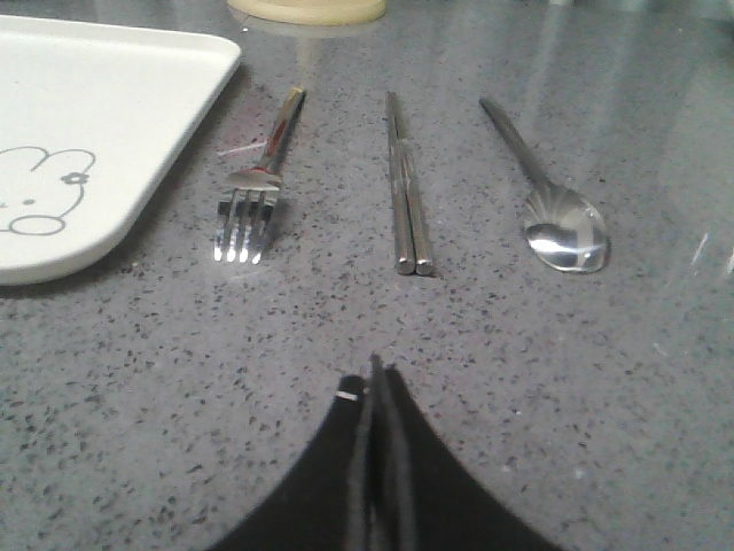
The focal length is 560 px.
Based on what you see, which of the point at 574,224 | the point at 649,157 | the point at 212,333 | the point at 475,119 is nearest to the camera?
the point at 212,333

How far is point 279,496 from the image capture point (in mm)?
73

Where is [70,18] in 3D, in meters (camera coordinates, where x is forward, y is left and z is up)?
(0.447, 0.230, 0.191)

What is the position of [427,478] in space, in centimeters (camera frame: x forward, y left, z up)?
(7.6, -0.8, -2.9)

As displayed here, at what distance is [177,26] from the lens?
451mm

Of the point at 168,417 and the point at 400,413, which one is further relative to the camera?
the point at 168,417

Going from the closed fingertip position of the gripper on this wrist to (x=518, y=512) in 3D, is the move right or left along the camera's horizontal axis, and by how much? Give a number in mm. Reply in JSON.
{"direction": "right", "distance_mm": 36}

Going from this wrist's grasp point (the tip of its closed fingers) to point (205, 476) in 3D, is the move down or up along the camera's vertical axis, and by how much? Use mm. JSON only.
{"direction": "down", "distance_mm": 23}

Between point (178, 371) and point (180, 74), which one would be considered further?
point (180, 74)

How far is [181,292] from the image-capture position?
20.1 centimetres

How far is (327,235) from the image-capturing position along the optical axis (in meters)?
0.24

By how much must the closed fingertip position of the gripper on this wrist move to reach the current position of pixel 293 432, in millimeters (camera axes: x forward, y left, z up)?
(41, 23, -15)

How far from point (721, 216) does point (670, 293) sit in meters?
0.08

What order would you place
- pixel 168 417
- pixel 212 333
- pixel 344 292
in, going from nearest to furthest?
pixel 168 417, pixel 212 333, pixel 344 292

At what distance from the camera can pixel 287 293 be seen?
205 mm

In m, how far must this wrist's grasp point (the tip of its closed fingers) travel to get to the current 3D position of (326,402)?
0.05

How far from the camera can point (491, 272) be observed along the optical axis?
0.22 metres

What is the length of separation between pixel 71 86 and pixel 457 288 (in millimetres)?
264

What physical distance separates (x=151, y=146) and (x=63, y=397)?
0.511ft

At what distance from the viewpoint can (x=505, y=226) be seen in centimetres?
25.2

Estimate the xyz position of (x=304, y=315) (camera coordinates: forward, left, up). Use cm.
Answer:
(19.6, 2.1, -1.8)

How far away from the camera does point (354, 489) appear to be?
7.4 centimetres

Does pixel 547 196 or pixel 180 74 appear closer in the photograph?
pixel 547 196

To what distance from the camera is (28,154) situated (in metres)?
0.27

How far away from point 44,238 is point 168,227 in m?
0.04

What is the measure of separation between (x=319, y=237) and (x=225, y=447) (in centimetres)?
10.4

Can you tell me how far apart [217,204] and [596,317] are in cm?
16.1
